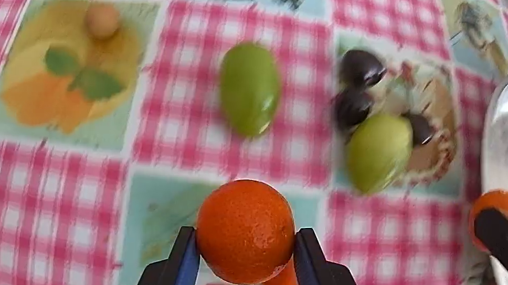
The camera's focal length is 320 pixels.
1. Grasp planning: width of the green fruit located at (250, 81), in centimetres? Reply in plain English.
To fit around the green fruit located at (250, 81), the fingers should spread 3.4 centimetres.
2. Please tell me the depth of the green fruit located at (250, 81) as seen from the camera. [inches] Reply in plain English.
The estimated depth of the green fruit located at (250, 81) from the camera is 6.9 inches.
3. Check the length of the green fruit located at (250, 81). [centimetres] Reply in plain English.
From one end to the other, the green fruit located at (250, 81) is roughly 5.5 centimetres.
